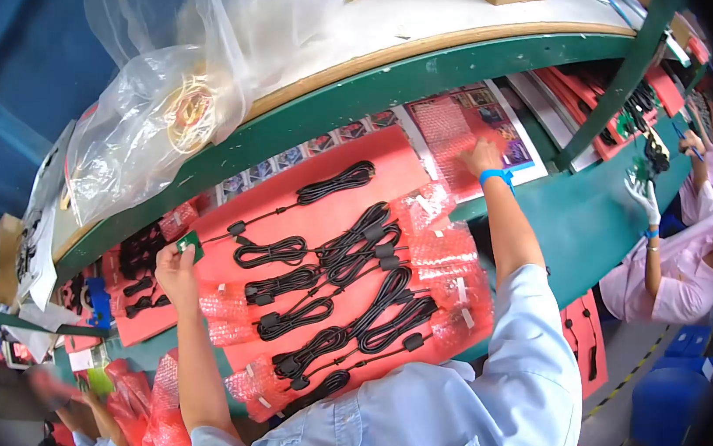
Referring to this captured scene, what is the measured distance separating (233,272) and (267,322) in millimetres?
127

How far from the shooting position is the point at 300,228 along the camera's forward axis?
47.0cm

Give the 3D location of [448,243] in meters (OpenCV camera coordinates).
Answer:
(0.153, 0.035, 0.429)

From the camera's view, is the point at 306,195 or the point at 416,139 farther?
the point at 416,139

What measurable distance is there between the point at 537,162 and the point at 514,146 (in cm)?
7.8

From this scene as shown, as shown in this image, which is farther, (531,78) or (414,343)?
(531,78)

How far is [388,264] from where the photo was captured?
0.424 metres

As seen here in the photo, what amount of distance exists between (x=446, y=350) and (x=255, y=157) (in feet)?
1.298

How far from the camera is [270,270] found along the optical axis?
18.09 inches

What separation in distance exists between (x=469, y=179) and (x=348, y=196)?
0.318 metres

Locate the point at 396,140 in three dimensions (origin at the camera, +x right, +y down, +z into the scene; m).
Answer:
(0.077, -0.155, 0.489)

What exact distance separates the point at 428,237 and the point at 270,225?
0.922ft

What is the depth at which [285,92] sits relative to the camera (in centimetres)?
17.7

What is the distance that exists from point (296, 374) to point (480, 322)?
328 millimetres

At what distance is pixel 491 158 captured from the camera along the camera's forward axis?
0.474m

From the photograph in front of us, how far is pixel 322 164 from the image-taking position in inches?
18.99

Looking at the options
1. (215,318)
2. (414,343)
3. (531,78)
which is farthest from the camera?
(531,78)

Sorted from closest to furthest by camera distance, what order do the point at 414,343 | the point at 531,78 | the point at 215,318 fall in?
1. the point at 414,343
2. the point at 215,318
3. the point at 531,78

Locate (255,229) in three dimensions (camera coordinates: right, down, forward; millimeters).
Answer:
(-189, 13, 482)

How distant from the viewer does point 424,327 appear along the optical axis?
1.349ft

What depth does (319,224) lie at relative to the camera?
18.48 inches

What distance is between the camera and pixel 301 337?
439mm
